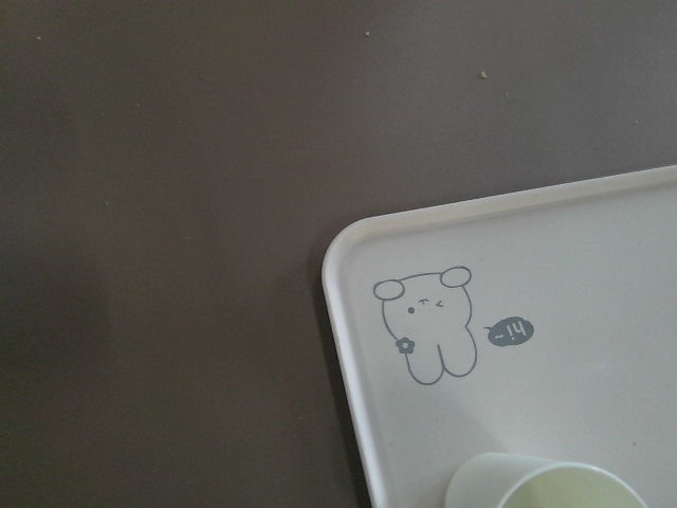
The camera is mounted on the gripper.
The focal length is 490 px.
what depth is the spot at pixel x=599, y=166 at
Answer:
About 317 mm
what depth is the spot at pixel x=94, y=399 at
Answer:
About 261 mm
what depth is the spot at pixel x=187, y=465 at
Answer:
About 259 mm
